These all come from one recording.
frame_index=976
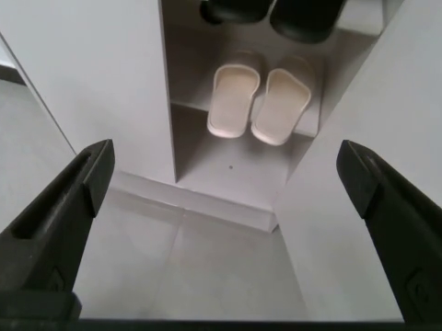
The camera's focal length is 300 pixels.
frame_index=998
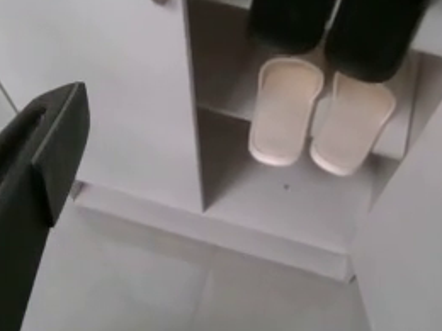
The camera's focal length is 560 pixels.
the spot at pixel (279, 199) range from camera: 101.5 cm.
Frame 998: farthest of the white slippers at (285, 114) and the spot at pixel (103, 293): The spot at pixel (103, 293).
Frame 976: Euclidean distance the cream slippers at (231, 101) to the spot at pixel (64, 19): 33.8 cm.
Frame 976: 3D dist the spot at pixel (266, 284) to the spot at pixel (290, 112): 50.0 cm.
